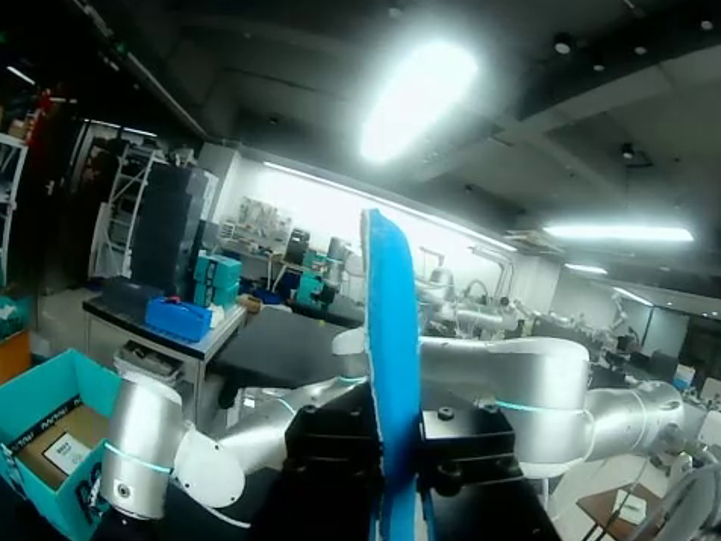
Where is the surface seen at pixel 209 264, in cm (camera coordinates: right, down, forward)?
(-83.3, -2.4, 162.3)

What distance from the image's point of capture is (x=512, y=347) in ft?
1.12

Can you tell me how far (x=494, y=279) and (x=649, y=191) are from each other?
2552mm

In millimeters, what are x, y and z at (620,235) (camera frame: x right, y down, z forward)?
(2244, -279, 2096)

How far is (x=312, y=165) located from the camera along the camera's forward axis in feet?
12.45

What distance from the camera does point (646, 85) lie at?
2.772 feet

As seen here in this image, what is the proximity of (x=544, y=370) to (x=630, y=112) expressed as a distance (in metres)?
2.13

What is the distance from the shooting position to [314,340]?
1797mm

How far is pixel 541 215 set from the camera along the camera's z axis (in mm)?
3705

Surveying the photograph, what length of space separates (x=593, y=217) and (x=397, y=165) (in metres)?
2.44

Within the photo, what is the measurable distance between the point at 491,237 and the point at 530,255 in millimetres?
727

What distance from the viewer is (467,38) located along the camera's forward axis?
1.39 m

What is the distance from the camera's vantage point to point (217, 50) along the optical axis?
2132mm

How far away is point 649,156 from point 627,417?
2467mm

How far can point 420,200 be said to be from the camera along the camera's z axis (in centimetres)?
394.5

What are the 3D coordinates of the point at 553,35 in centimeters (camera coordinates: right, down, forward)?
(95.3, -121.1, 108.0)

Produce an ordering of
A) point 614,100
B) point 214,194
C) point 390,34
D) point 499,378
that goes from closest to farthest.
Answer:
point 499,378
point 614,100
point 390,34
point 214,194

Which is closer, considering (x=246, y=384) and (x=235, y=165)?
(x=246, y=384)

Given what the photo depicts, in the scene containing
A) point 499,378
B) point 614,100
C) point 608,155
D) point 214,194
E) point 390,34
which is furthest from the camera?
point 214,194

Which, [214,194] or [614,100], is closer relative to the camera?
[614,100]

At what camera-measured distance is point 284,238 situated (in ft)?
13.36

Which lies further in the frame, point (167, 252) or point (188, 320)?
point (167, 252)

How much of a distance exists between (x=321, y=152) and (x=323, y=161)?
122mm
